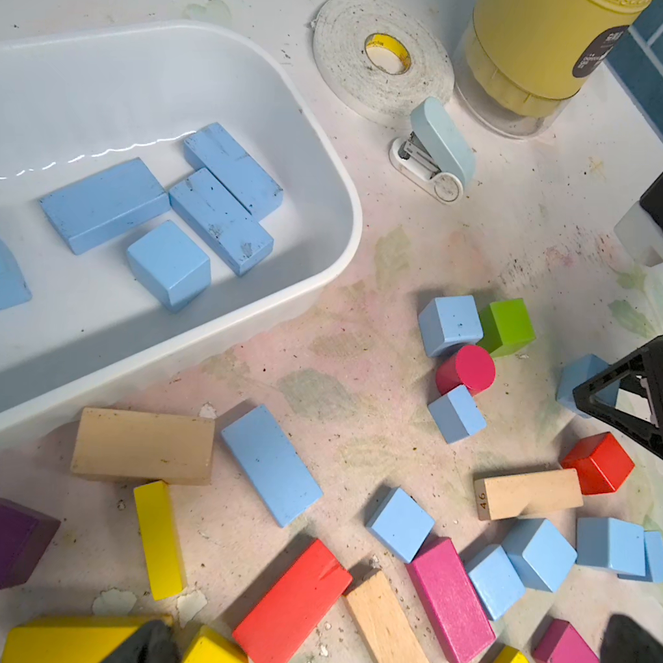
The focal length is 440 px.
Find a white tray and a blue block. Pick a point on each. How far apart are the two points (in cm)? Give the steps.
White tray: pixel (20, 115), depth ≈ 22.9 cm
Blue block: pixel (254, 437), depth ≈ 24.2 cm
Gap in the image plane ≈ 19.9 cm
Depth gap = 24.2 − 22.9 = 1.3 cm
Total distance = √(gap in the image plane² + depth gap²) = √(19.9² + 1.3²) = 19.9 cm
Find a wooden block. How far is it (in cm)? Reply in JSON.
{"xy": [371, 600], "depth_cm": 24.0}
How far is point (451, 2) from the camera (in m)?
0.430
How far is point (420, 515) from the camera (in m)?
0.261
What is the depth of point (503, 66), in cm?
33.8
